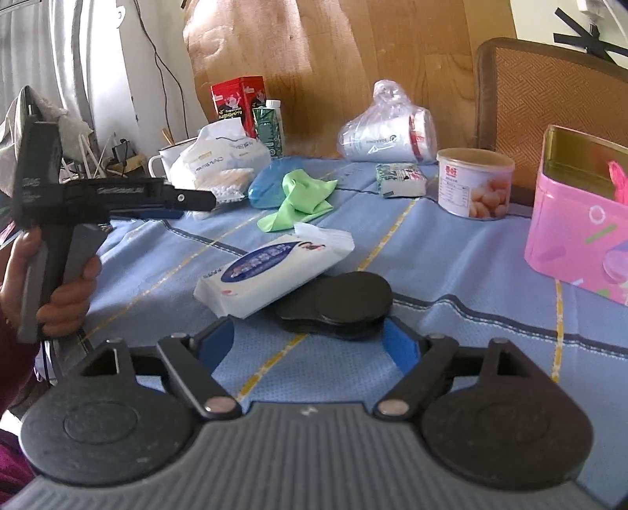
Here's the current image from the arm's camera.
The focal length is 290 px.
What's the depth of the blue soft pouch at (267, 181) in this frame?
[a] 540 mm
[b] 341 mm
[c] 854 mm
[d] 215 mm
b

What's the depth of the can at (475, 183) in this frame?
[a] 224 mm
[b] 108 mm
a

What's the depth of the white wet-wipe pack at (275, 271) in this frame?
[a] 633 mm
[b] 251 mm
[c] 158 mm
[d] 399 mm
c

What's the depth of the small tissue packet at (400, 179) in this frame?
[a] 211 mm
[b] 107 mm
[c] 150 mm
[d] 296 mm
d

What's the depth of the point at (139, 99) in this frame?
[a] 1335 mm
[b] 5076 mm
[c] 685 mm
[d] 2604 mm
c

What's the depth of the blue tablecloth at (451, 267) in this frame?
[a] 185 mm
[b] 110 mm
a

